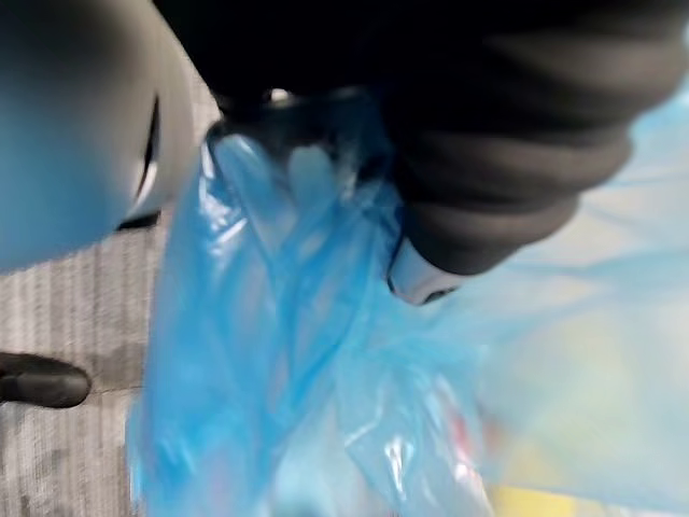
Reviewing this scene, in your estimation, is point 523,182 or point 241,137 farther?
point 241,137

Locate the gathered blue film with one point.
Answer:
(301, 357)

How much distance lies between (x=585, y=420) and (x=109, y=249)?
60.1 cm

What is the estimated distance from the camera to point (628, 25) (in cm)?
3.9

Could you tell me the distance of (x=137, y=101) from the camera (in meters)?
0.134

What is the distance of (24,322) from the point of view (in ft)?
1.473

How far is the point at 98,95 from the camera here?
108mm

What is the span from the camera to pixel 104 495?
51.2cm

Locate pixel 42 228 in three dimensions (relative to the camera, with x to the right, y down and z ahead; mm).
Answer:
(-120, -15, 124)

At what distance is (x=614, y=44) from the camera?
0.132 feet

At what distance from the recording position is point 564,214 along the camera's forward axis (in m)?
0.067

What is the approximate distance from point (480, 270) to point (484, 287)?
0.093 metres

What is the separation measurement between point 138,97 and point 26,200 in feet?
0.192

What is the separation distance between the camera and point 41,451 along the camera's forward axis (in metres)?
0.469

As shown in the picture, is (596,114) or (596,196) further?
(596,196)

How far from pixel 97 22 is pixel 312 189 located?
3.25 inches

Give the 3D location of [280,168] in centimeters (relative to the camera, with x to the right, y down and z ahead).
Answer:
(-2.4, -3.2, 10.6)

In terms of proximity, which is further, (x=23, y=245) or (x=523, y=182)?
(x=23, y=245)
